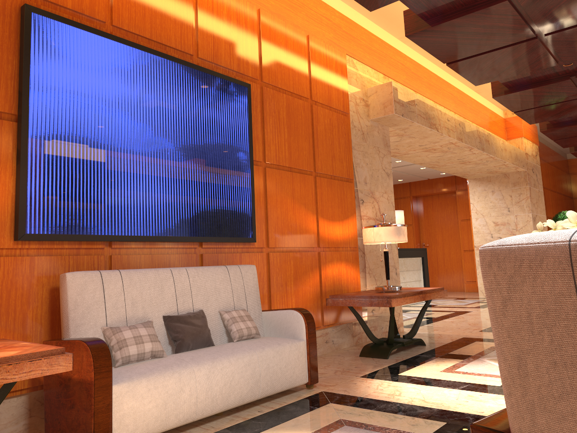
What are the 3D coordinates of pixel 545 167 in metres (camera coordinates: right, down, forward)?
(7.16, -0.82, 13.90)

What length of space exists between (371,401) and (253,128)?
255 cm

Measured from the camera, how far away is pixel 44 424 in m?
2.96

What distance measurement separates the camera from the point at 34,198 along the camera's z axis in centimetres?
297

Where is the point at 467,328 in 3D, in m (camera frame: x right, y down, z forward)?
(2.31, 1.71, 6.45)

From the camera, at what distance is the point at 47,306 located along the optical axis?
3.01 m

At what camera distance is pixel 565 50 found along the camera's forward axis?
19.3 feet

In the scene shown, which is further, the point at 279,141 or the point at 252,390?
the point at 279,141

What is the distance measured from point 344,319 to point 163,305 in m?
2.63

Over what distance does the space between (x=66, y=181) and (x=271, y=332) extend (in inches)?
74.1

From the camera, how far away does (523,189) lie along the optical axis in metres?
11.0

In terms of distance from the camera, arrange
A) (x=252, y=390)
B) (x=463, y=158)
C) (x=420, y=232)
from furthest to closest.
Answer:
(x=420, y=232)
(x=463, y=158)
(x=252, y=390)

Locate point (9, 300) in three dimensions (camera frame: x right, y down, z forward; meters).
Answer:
(-1.59, 0.59, 2.85)

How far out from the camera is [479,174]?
1119 centimetres

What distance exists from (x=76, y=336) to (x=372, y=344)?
10.1 feet

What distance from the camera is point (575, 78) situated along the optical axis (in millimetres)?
6954

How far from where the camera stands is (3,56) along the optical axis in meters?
2.98

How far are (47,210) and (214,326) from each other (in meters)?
1.37

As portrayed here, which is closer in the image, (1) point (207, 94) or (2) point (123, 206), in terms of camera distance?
(2) point (123, 206)

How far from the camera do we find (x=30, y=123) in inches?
118

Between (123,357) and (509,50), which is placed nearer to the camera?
(123,357)

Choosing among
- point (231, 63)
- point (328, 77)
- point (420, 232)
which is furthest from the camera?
point (420, 232)

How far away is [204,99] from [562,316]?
11.8 ft
